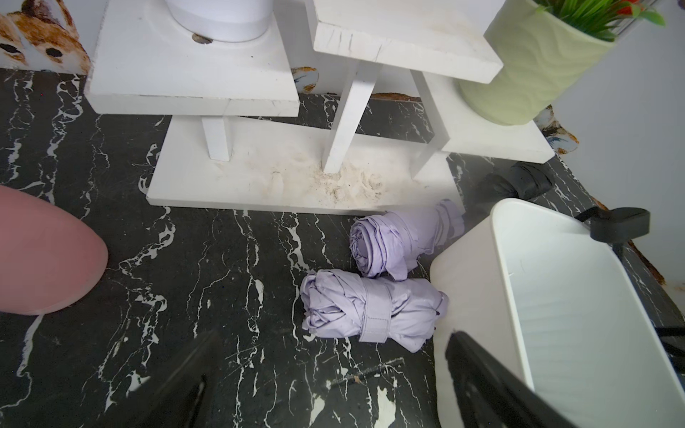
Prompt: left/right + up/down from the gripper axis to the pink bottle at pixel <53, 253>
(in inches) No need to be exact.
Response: To center the pink bottle at pixel <53, 253> on the tool axis, the gripper moves 9 inches left and 1 inch down.

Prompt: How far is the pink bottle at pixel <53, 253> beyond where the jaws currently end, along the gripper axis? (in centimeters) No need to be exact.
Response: The forward distance from the fingertips along the gripper's axis to the pink bottle at pixel <53, 253> is 9 centimeters.

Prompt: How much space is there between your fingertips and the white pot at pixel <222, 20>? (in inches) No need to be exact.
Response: The white pot at pixel <222, 20> lies roughly 10 inches from the fingertips.

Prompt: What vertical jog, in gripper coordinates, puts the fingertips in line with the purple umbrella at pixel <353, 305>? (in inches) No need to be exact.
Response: For the arm to point straight at the purple umbrella at pixel <353, 305>, its up/down shift in the gripper's frame is 4 inches down.

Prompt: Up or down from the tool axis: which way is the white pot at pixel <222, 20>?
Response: For pointing at the white pot at pixel <222, 20>, the required vertical shift in gripper coordinates is up.

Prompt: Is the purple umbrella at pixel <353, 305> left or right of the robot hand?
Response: The side of the gripper that the purple umbrella at pixel <353, 305> is on is the right.

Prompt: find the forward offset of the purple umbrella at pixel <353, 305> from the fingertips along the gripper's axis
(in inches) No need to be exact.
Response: The forward offset of the purple umbrella at pixel <353, 305> from the gripper's fingertips along the gripper's axis is 4 inches.

